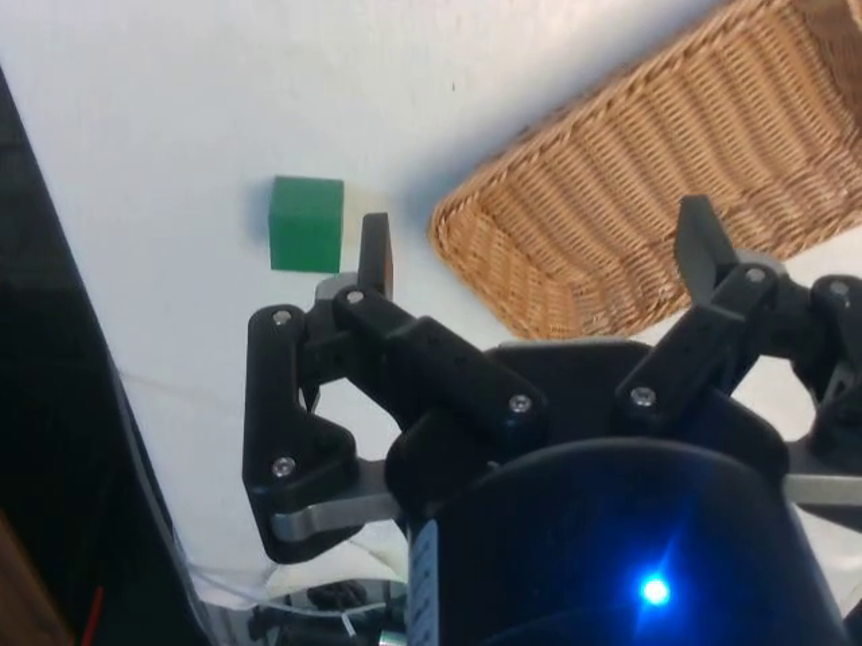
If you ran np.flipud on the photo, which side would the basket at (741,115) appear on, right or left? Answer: right
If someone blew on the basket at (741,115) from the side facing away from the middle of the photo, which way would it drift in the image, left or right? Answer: left
